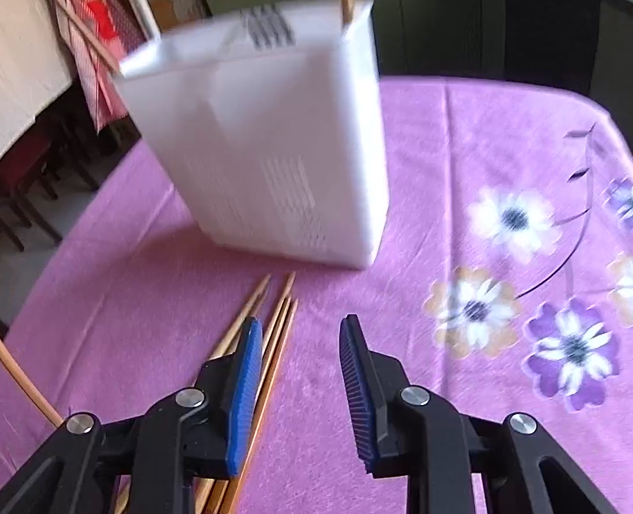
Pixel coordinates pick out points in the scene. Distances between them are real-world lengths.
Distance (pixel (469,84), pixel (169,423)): 43.7 centimetres
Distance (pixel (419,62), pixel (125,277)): 176.8 centimetres
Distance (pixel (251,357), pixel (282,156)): 11.0 centimetres
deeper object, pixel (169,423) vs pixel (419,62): Pixel (419,62)
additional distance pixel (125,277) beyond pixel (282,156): 11.0 centimetres
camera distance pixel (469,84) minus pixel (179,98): 20.7 centimetres
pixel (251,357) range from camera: 10.0 centimetres
